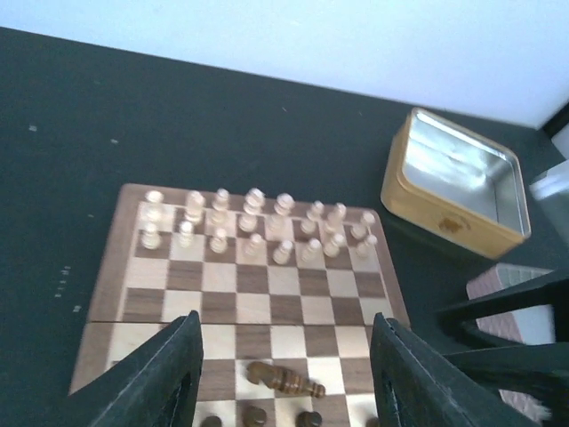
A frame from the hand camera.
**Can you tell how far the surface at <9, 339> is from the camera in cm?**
26.7 cm

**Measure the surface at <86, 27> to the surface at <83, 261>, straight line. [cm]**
39.8 cm

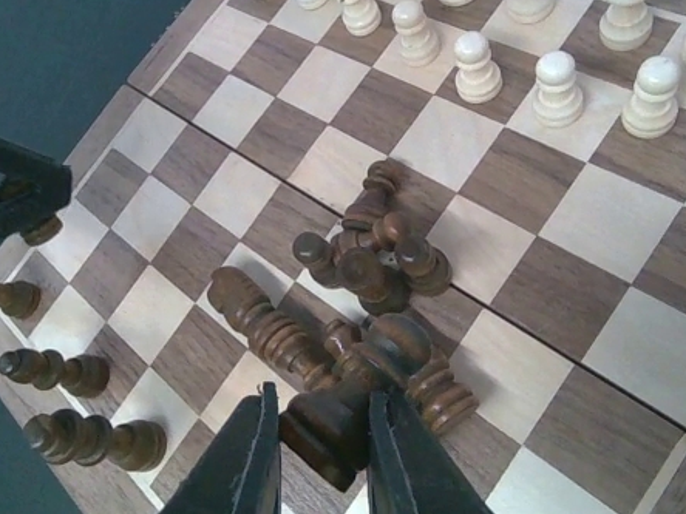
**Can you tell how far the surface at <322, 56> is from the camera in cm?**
25.2 cm

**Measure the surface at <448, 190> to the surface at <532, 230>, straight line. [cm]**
3.2 cm

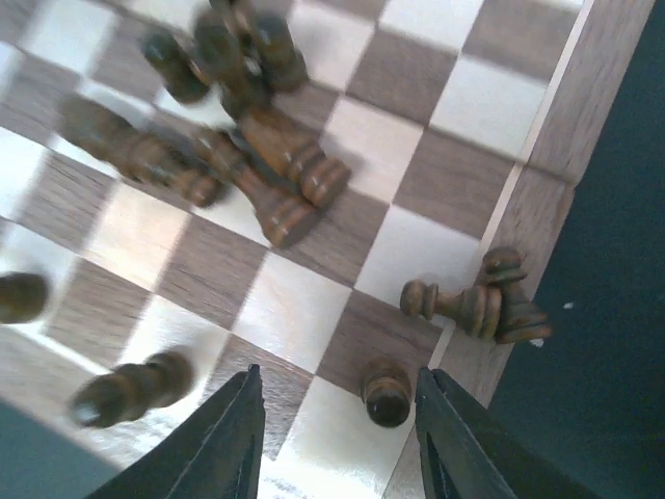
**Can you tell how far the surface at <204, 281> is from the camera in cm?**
13.6 cm

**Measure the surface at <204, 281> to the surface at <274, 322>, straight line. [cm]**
2.8 cm

